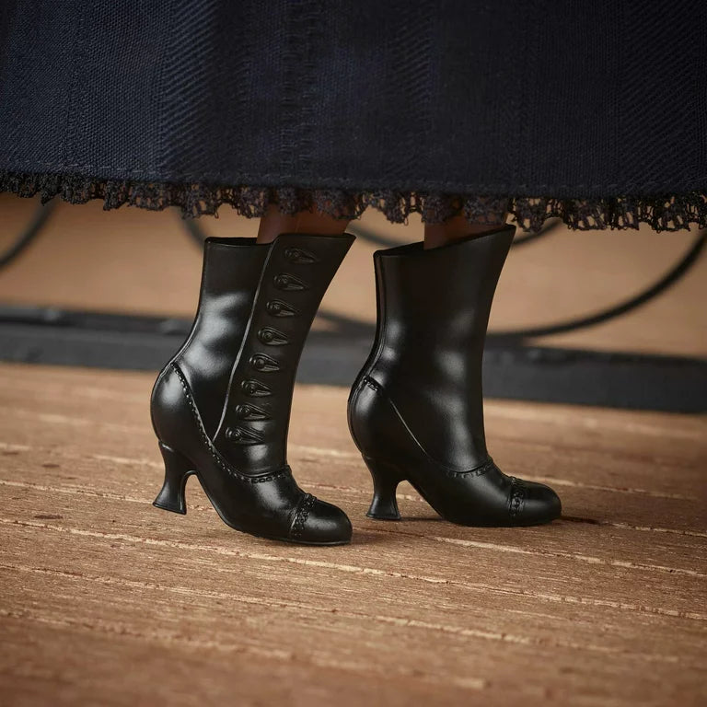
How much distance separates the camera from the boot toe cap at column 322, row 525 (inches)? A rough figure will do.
Approx. 6 in
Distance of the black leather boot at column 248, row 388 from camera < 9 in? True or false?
True
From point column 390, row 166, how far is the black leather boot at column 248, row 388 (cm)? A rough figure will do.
Approx. 3 cm
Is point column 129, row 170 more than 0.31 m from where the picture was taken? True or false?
False
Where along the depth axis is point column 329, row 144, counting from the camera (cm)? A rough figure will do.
Approx. 14 cm
